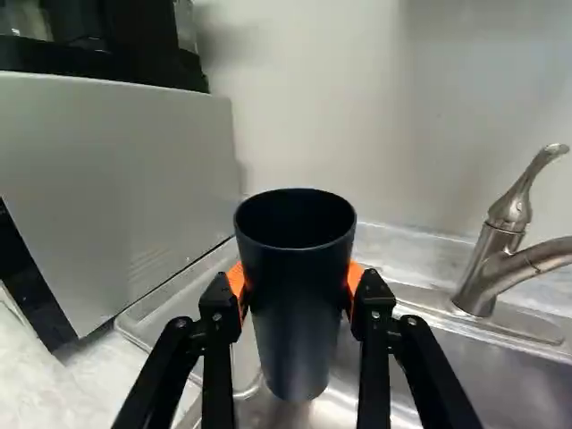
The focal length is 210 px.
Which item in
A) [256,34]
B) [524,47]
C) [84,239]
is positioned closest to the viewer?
[84,239]

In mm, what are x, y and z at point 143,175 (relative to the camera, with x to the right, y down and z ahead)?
(-208, -65, 295)

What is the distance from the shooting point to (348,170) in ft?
1.485

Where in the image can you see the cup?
(297, 303)

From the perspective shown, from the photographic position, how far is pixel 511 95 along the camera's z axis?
31.4cm

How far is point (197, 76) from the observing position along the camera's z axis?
383mm

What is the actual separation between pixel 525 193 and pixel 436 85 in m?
0.213

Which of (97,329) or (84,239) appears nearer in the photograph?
(84,239)

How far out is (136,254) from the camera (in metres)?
0.309

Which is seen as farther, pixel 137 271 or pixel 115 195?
pixel 137 271

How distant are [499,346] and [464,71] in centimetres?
42.0

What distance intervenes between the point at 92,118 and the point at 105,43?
0.103m

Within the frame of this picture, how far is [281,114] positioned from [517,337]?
56.6 cm

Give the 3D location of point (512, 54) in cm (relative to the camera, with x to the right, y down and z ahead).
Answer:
(31.9, -24.6, 29.7)

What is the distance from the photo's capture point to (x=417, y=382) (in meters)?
0.101

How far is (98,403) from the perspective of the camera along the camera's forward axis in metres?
0.231

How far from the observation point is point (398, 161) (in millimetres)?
410

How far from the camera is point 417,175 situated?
0.406m
